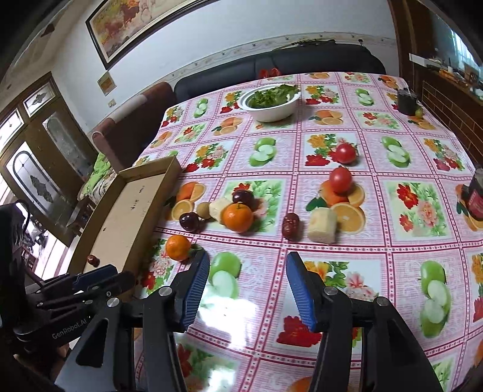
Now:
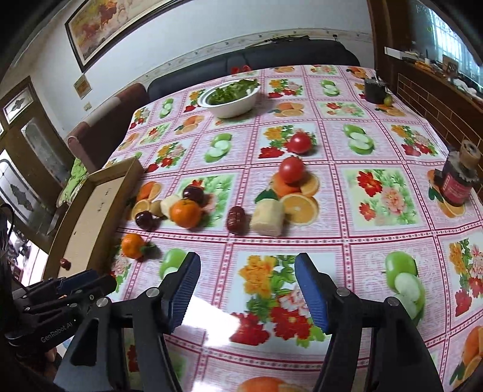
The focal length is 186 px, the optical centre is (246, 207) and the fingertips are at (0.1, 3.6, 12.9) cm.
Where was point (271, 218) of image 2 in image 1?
[327, 227]
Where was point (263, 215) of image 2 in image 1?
[320, 223]
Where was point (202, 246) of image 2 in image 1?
[254, 251]
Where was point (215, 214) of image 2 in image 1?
[267, 219]
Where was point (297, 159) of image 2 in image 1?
[346, 170]
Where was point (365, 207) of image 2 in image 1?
[404, 218]
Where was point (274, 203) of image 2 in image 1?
[329, 212]
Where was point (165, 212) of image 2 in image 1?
[214, 215]
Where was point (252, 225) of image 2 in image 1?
[309, 233]
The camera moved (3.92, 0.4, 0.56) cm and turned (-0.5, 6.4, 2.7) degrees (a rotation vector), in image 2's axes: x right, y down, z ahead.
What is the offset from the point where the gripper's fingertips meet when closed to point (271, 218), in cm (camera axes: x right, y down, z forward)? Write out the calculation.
Same point in image 1: (327, 227)
Lens distortion: too large to triangulate
Depth ≈ 17.9 cm
Right of the camera = (x - centre x) · depth / focal length = (271 - 246) · 17.9 / 186 = 2.4 cm
Down from the camera = (y - centre y) · depth / focal length = (218 - 207) · 17.9 / 186 = 1.1 cm
From the fingertips = (right, down, depth) - fingertips = (2.4, 1.1, 17.9) - (0.1, 3.6, 12.9) = (2.3, -2.5, 5.0) cm
Between the fingers? no
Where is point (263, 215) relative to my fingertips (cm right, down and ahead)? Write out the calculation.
Same point in image 1: (320, 223)
Lens distortion: too large to triangulate
Depth ≈ 18.1 cm
Right of the camera = (x - centre x) · depth / focal length = (263 - 246) · 18.1 / 186 = 1.7 cm
Down from the camera = (y - centre y) · depth / focal length = (215 - 207) · 18.1 / 186 = 0.8 cm
From the fingertips = (right, down, depth) - fingertips = (1.7, 0.8, 18.1) - (0.1, 3.6, 12.9) = (1.6, -2.8, 5.2) cm
Between the fingers? no
